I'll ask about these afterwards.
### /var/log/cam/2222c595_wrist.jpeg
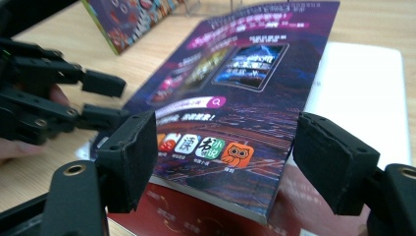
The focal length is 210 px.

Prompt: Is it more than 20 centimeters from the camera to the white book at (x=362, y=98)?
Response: no

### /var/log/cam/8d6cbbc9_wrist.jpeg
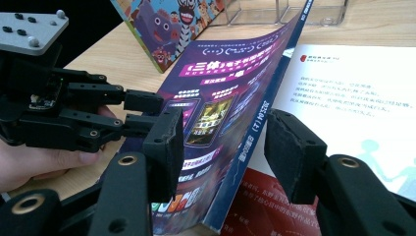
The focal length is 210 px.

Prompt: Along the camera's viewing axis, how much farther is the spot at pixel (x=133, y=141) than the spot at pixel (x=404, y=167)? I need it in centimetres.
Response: 11.1 centimeters

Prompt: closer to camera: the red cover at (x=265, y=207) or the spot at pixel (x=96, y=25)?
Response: the red cover at (x=265, y=207)

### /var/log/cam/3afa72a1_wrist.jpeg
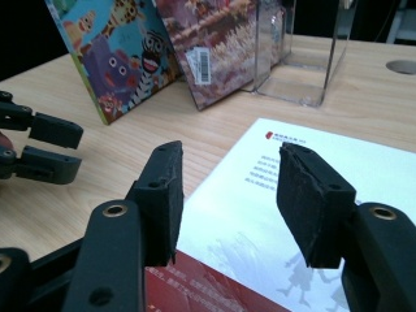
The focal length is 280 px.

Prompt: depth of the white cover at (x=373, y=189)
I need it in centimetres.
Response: 17.0 centimeters

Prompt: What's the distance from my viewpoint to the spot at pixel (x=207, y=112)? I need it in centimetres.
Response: 33.0 centimeters

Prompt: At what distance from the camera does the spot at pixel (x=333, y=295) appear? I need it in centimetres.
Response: 12.5 centimeters

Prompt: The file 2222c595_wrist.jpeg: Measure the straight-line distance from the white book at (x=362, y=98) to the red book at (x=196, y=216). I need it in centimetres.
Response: 13.9 centimeters

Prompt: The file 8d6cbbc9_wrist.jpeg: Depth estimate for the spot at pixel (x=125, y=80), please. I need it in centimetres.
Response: 33.4 centimeters

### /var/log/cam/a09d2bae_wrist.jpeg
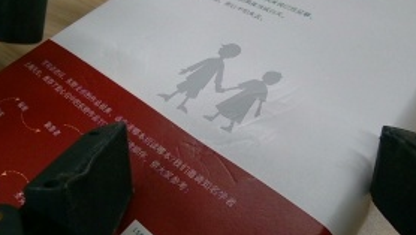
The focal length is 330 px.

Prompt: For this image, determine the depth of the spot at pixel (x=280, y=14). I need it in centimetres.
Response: 14.2 centimeters

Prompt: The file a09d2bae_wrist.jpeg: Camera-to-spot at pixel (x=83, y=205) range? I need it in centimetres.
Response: 6.6 centimeters

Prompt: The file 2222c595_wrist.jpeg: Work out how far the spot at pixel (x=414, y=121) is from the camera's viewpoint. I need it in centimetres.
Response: 17.8 centimeters

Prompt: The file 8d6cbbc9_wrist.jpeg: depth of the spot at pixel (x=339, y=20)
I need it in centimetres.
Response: 26.4 centimeters

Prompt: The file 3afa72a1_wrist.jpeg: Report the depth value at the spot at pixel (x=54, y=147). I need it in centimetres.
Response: 30.2 centimeters

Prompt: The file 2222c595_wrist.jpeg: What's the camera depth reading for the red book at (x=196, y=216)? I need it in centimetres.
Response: 11.4 centimeters

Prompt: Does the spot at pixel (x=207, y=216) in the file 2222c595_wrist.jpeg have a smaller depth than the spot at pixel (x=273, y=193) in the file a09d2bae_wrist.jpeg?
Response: no

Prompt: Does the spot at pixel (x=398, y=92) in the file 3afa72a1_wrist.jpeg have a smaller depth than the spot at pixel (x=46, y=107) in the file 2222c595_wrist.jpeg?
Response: no

